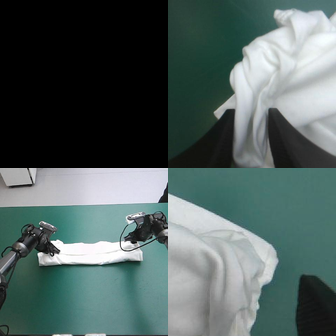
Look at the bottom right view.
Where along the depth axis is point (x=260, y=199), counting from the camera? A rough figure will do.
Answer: Approx. 195mm.
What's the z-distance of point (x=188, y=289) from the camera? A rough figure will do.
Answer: Approx. 162mm.
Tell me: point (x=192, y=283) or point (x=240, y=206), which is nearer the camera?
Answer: Point (x=192, y=283).
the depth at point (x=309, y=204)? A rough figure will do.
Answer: Approx. 199mm.
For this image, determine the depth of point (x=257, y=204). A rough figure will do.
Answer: Approx. 195mm.
